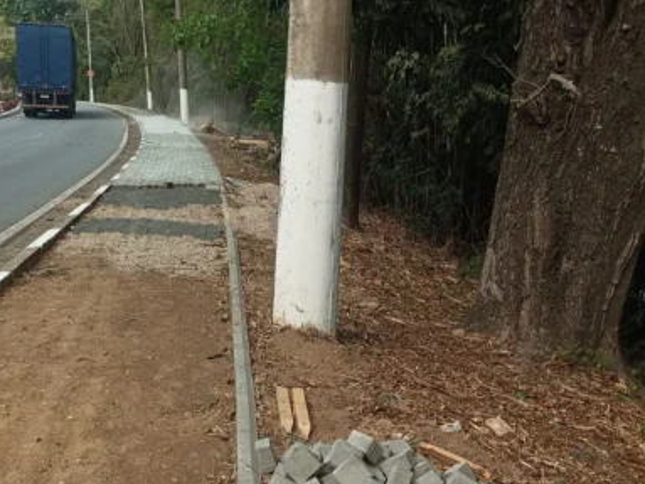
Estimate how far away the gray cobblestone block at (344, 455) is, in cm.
361.3
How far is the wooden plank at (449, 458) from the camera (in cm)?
396.5
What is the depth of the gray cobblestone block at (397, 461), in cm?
352.8
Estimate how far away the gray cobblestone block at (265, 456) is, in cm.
374.8
